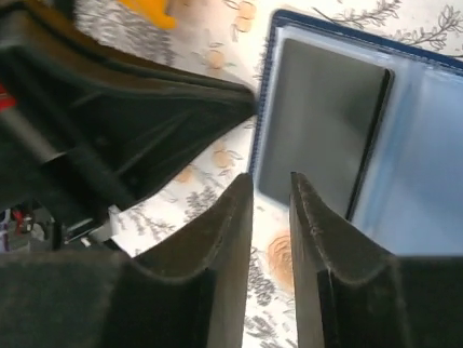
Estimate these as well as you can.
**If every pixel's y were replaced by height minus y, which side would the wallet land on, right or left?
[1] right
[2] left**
[1]

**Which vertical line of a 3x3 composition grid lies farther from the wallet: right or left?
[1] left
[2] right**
[1]

